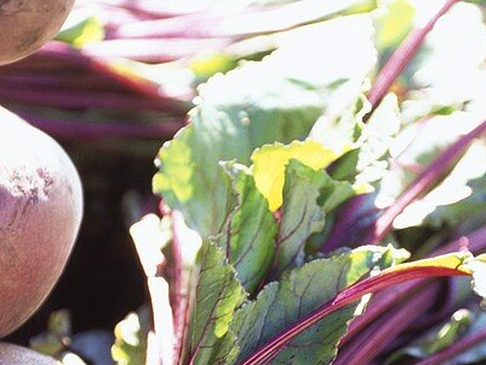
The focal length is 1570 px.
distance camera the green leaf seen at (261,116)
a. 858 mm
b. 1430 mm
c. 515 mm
c
